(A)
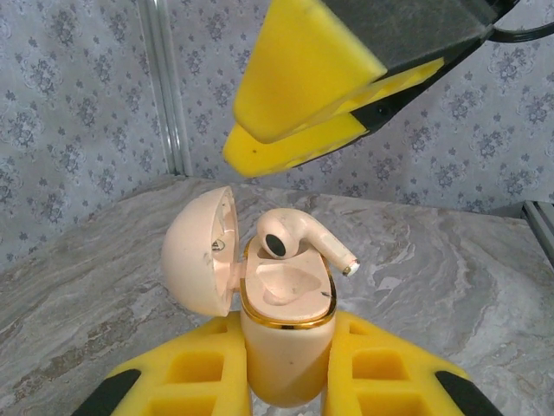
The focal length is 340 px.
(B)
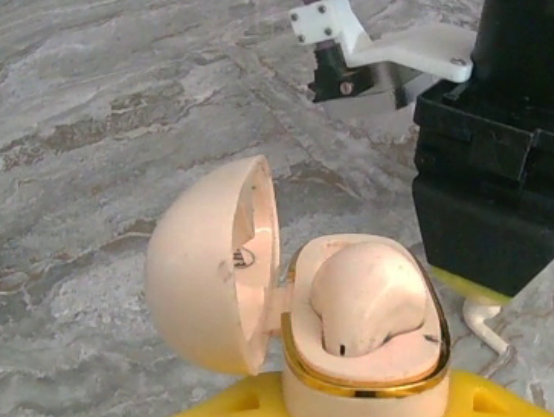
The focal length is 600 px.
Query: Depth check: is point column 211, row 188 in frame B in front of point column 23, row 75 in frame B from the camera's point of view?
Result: yes
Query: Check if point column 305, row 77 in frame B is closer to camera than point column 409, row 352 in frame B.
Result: no
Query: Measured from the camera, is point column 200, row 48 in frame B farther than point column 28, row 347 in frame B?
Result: yes
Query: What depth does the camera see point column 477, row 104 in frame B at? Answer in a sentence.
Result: The depth is 202 mm.
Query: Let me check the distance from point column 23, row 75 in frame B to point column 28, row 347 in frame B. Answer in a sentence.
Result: I'd say 221 mm.
